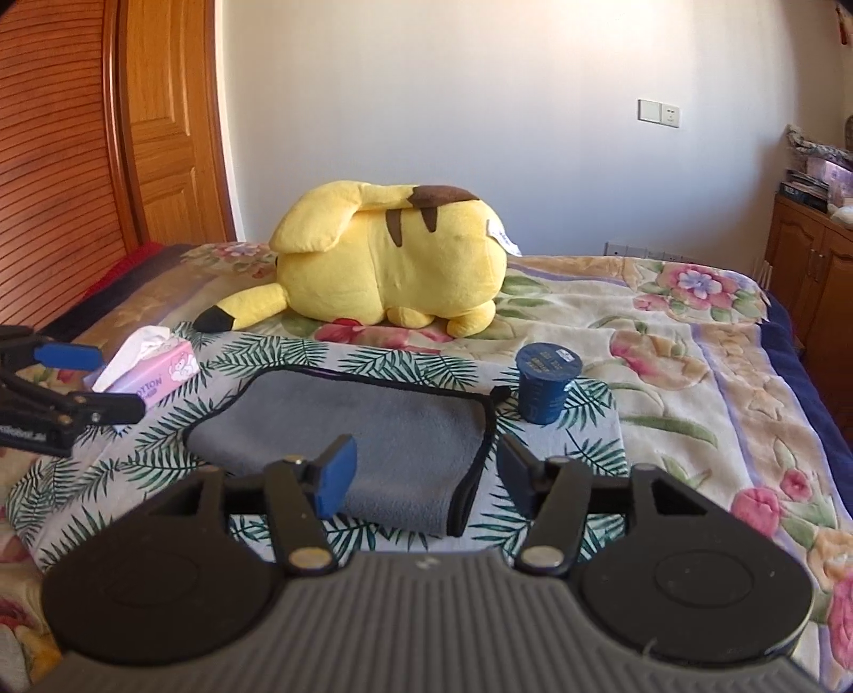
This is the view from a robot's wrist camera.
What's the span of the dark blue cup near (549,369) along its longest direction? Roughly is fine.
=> 3 inches
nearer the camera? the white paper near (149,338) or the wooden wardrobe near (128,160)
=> the white paper
